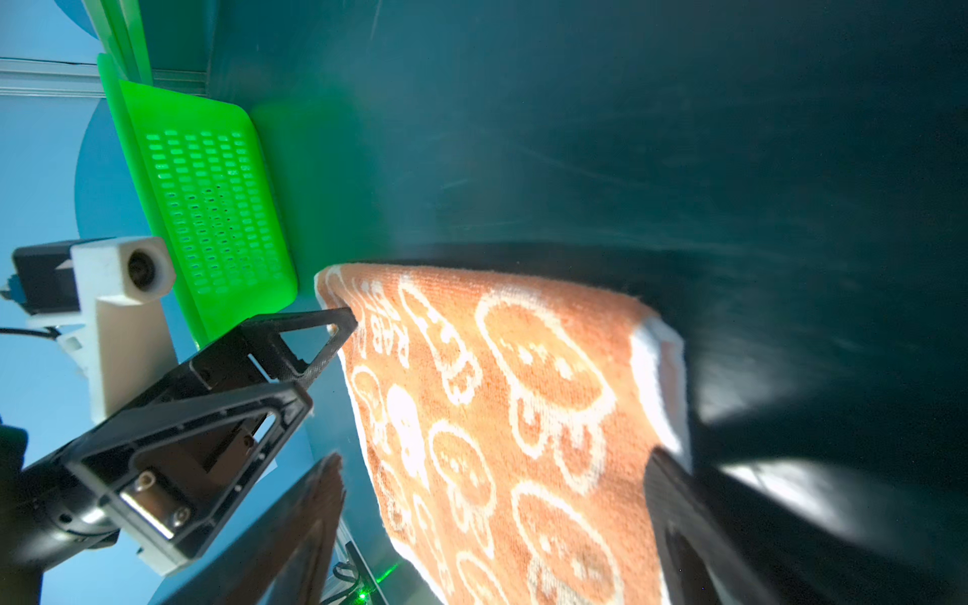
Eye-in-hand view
The approach-axis offset between the TCP and the green basket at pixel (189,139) is 256 millimetres.
Compared with the fingertips, the orange towel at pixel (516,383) sits off to the side by 12 millimetres right.
Centering the claw on the green basket means moving it 256 millimetres left and 57 millimetres up.
Along the gripper's pointing direction, the orange towel lies ahead of the fingertips by 32 millimetres.
